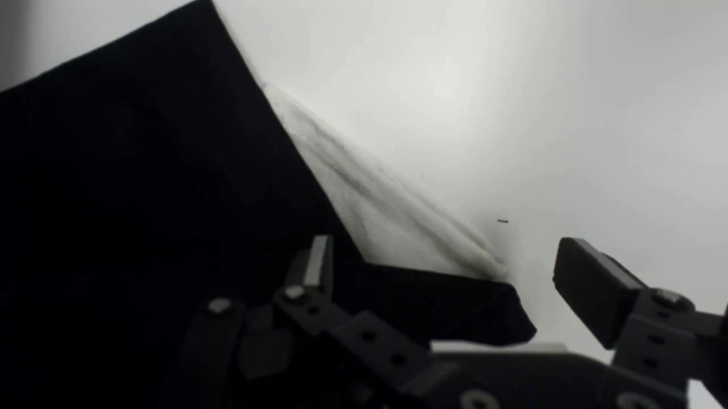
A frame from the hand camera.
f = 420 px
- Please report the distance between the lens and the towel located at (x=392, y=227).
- 8.0 inches
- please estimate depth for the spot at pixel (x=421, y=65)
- 7.7 inches
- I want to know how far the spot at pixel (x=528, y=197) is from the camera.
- 7.6 inches
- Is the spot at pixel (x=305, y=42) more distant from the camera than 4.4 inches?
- Yes
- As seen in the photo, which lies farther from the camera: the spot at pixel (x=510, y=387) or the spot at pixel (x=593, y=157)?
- The spot at pixel (x=593, y=157)
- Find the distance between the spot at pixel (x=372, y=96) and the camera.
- 7.9 inches
